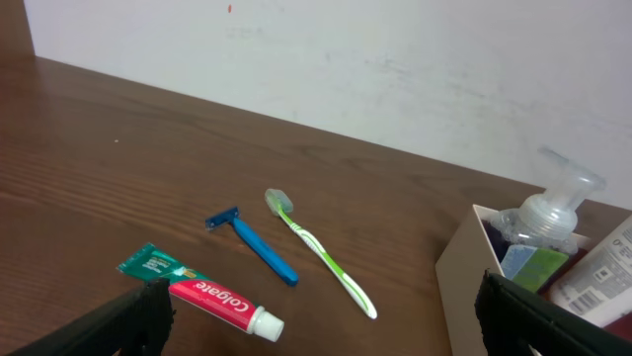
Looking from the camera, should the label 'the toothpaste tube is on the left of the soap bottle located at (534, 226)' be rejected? No
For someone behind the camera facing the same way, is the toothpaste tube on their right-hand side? No
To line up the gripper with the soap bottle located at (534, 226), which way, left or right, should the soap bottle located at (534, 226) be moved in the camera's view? Left
